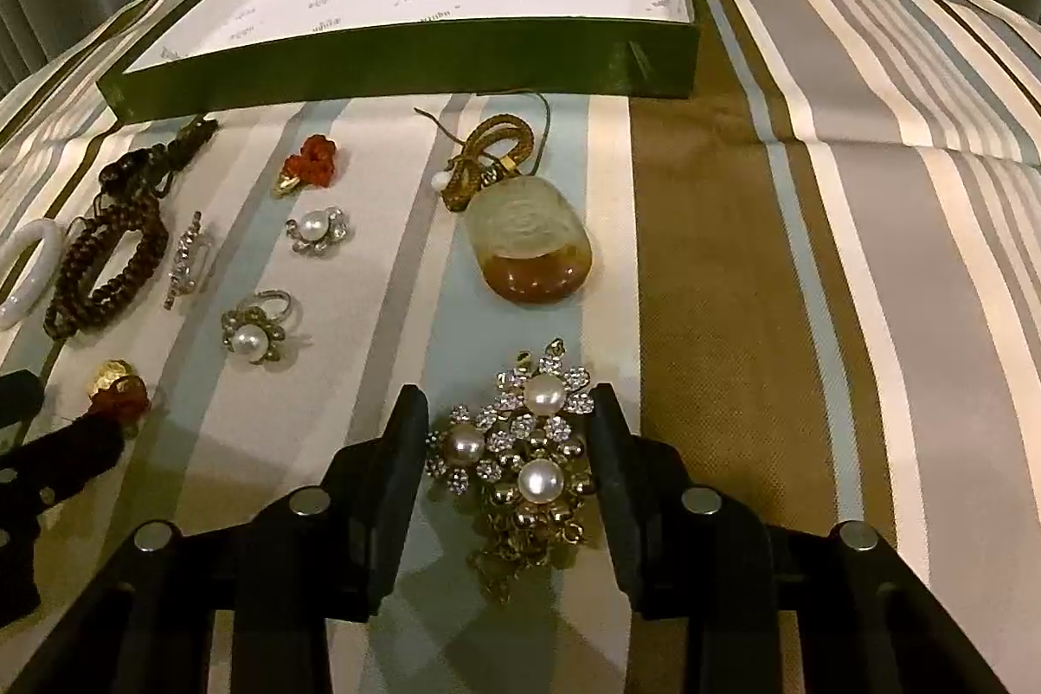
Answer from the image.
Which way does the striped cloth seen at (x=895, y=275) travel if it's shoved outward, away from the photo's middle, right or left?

Right

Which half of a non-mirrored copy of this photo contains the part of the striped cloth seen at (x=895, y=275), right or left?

Right

